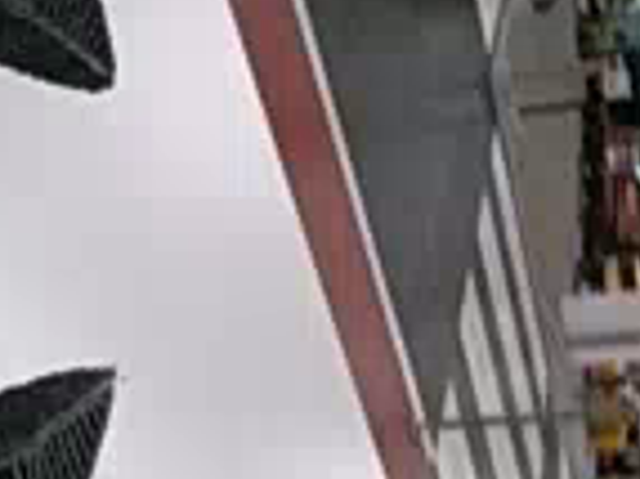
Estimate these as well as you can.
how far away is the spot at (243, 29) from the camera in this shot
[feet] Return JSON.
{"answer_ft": 9.0}
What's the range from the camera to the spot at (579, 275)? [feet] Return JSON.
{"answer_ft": 32.8}
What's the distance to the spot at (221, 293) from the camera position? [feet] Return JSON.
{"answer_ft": 1.9}
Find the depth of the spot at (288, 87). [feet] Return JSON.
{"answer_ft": 9.9}
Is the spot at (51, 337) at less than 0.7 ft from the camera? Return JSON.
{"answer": false}
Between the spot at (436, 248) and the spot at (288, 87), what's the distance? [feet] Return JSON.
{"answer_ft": 5.8}
